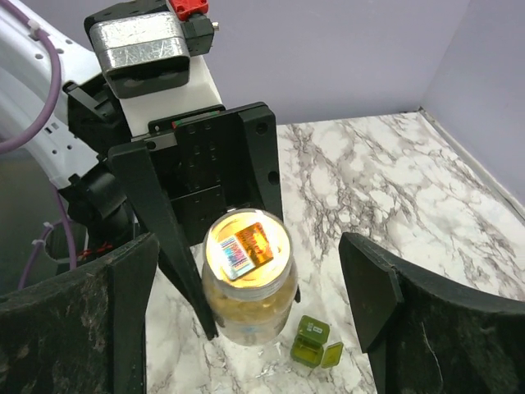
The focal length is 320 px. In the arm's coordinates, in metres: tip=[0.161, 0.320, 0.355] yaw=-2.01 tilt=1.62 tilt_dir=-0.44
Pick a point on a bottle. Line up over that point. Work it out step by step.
Bottle: pixel (248, 270)
Going straight down, the gripper lands at: (249, 238)
Offset right in the image: about 0.000 m
Offset up in the image: about -0.018 m
Image right, in the arm's axes = (cos(yaw), sin(yaw)) = (cos(-2.01), sin(-2.01)) = (-0.425, -0.905)
Image up, in the arm's axes = (-sin(yaw), cos(yaw)) = (0.905, -0.425)
Move = offset right * image right + offset up * image up = 0.000 * (-0.425, -0.905) + (-0.018) * (0.905, -0.425) = (-0.016, 0.008) m
Goal = tip + move = (0.161, 0.320) + (-0.016, 0.008) = (0.145, 0.328) m
Distance to move = sqrt((-0.016)^2 + 0.008^2) = 0.018 m
Already lined up (within 0.02 m)? 0.018 < 0.02, so yes
